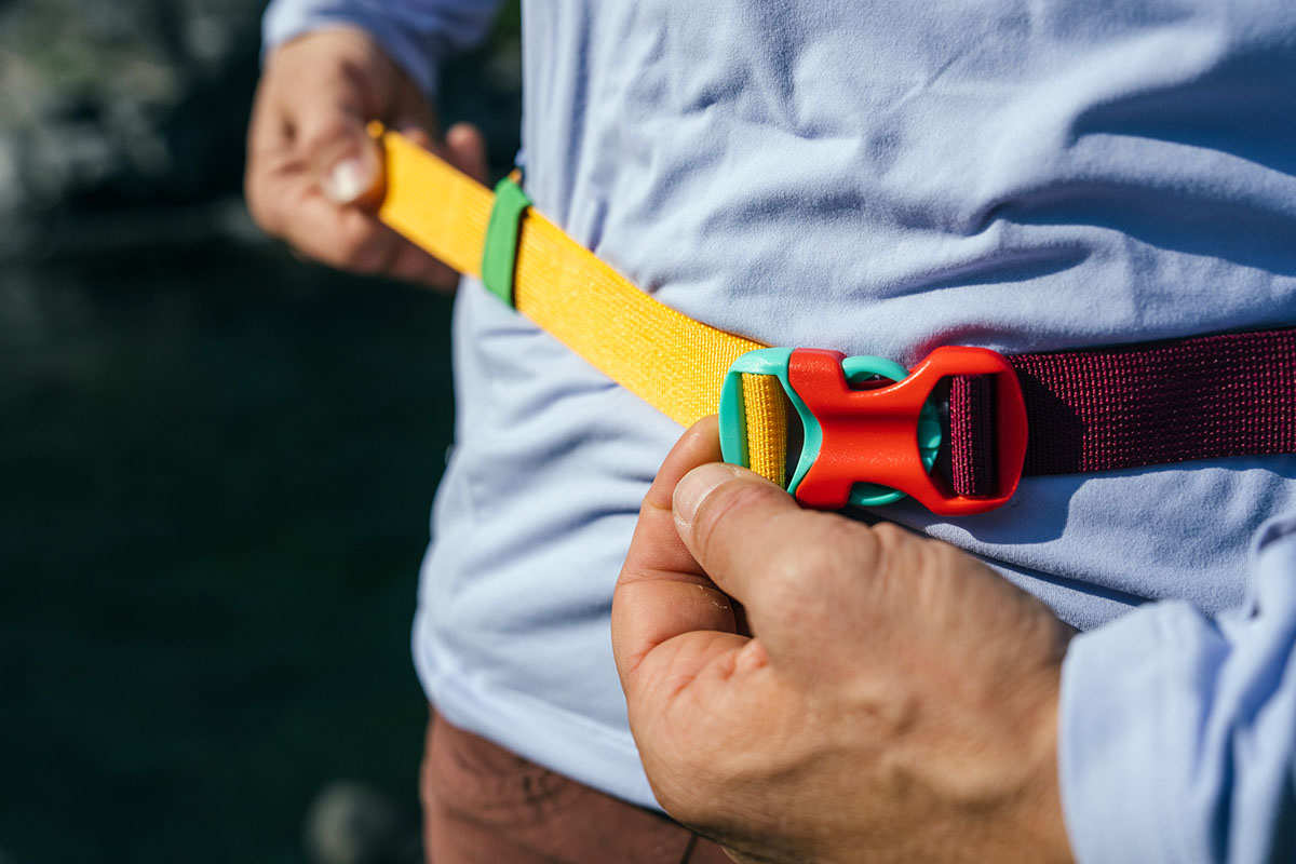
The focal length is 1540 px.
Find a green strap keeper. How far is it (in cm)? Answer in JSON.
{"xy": [503, 239], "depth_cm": 36.9}
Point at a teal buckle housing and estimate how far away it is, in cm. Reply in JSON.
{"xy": [808, 419], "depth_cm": 30.4}
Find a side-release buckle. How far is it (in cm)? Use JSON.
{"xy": [877, 427], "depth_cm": 29.8}
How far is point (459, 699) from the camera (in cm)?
38.6
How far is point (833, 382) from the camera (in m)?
0.30
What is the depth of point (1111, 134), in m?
0.28
